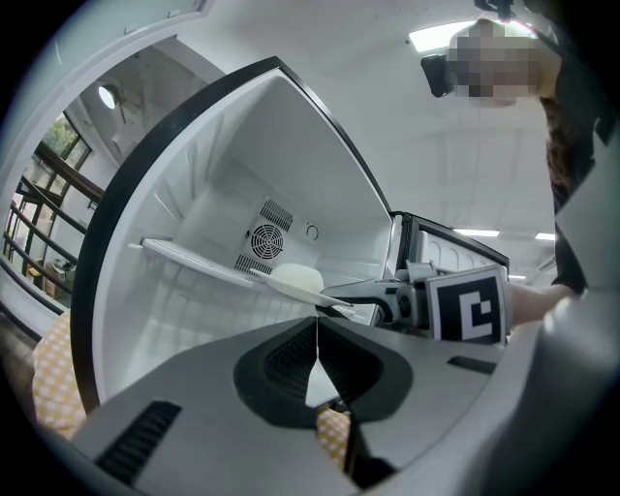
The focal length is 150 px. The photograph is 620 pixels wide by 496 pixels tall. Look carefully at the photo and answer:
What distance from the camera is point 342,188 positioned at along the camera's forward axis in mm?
282

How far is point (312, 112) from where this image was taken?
0.159 metres

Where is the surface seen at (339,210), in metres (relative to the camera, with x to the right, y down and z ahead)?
(0.068, -0.092, 0.355)

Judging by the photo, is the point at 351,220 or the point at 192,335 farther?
the point at 351,220

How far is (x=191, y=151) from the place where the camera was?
0.088 metres

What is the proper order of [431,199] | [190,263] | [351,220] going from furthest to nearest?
[431,199] → [351,220] → [190,263]

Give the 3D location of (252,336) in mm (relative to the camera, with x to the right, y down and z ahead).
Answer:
(-34, 51, 73)

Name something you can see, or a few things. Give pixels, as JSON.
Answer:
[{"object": "plate", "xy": [312, 296]}]

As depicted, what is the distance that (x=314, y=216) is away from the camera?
1.361ft

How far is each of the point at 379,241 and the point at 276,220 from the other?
0.254m

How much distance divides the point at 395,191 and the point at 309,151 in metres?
3.537

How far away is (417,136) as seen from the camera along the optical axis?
1.782m

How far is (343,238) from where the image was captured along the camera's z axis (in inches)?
16.17

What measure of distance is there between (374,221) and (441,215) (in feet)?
13.520

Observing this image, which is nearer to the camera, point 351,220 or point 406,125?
point 351,220

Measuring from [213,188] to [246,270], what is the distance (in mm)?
186

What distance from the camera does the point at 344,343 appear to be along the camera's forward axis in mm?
76

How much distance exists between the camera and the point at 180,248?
211mm
